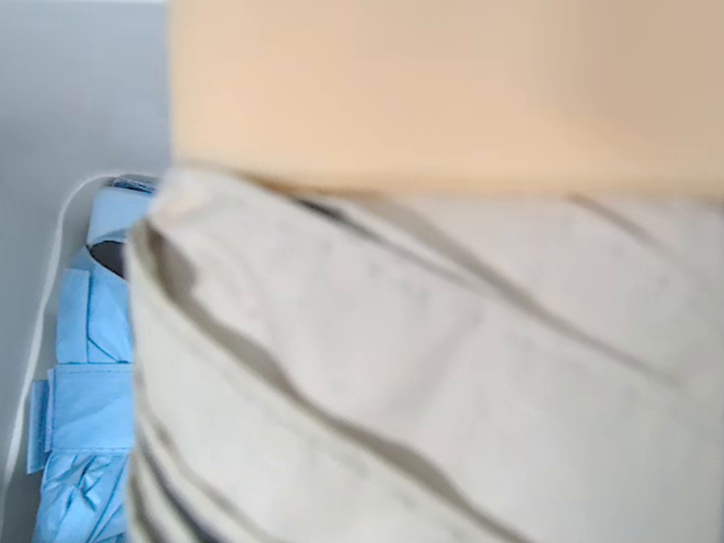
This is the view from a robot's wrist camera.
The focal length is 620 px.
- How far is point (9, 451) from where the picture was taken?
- About 0.255 metres.
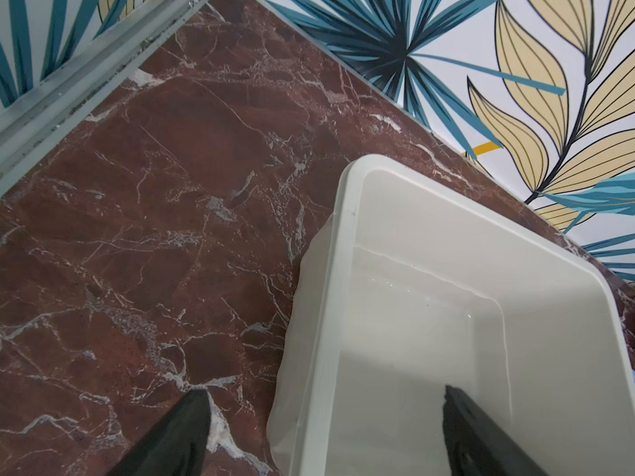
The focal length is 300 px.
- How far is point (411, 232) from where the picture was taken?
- About 0.266 metres.
